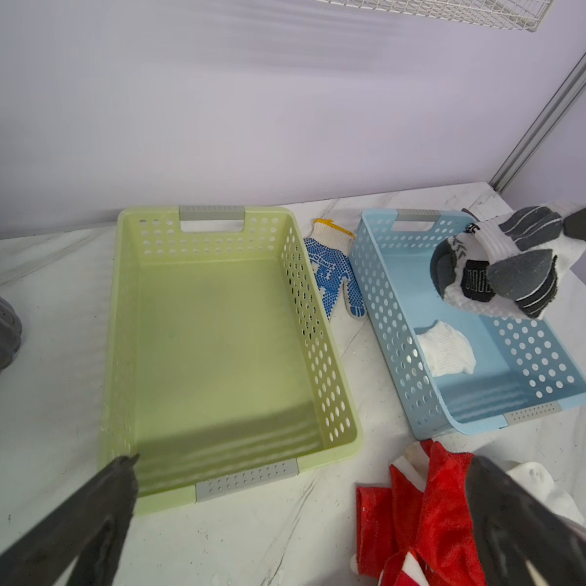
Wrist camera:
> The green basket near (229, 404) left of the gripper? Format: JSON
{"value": true}
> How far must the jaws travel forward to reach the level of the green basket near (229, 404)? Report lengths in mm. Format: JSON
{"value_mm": 205}
